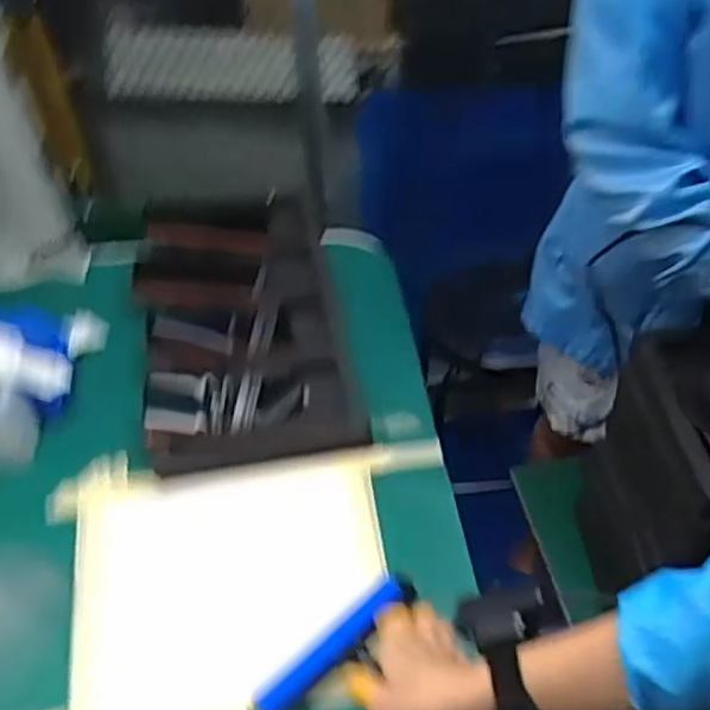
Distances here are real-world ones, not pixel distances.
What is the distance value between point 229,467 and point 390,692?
1.090 ft

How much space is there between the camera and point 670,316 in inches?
31.26

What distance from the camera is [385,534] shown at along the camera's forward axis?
2.574 ft

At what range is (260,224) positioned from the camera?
3.552 ft

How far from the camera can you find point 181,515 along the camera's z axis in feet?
2.574

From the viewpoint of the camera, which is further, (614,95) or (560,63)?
(560,63)

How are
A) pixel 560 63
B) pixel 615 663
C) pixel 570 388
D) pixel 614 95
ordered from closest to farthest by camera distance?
pixel 615 663
pixel 614 95
pixel 570 388
pixel 560 63

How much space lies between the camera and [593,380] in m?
0.962

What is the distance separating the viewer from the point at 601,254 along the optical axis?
2.433 ft

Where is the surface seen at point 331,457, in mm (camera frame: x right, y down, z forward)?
(-21, 107, 783)

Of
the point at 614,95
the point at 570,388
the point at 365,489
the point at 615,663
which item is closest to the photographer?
the point at 615,663

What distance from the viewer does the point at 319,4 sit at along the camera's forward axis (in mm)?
1314

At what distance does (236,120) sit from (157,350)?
0.621 metres

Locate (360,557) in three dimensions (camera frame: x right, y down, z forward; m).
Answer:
(0.007, 0.214, 0.793)

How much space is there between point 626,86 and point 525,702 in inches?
19.26

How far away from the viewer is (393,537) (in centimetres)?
78.3

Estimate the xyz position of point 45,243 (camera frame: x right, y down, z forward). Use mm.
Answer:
(-372, -130, 1027)

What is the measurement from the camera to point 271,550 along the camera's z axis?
796mm

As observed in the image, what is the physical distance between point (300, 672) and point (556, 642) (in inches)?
9.29

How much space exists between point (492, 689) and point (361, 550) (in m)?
0.337

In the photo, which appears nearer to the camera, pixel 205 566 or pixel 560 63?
pixel 205 566

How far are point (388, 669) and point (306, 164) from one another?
1071mm

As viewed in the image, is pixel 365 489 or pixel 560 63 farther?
pixel 560 63
